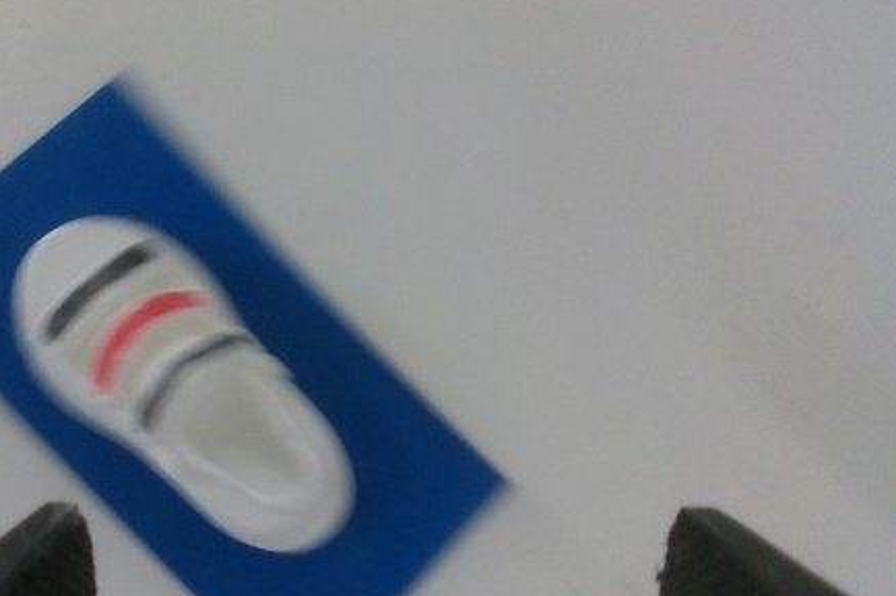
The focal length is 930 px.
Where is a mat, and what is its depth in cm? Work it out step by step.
Pixel: (370, 448)
Opposite edges: (94, 491), (305, 285)
Apparent span = sqrt((305 - 94)^2 + (491 - 285)^2) = 295 px
Actual span ≈ 9.4 cm
Depth = focal length * actual span / apparent span = 930 * 9.4 / 295 = 29.6 cm
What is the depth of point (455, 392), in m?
0.312
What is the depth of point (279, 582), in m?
0.294
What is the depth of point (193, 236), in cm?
30.5
